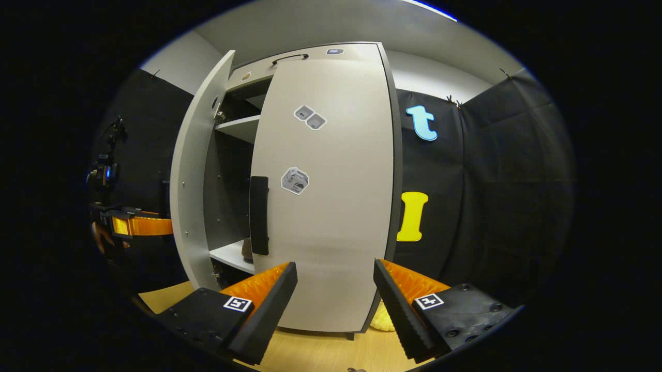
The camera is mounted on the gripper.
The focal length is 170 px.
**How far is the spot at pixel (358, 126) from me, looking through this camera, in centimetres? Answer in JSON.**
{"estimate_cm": 27.6}

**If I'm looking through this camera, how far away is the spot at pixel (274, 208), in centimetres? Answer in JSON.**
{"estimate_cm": 29.0}

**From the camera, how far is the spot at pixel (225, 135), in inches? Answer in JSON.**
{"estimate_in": 17.6}

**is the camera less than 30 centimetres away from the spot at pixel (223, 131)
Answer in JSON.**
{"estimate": false}

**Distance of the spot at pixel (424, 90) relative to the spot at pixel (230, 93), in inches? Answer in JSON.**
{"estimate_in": 47.5}

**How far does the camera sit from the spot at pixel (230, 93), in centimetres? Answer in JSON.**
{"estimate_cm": 39.1}

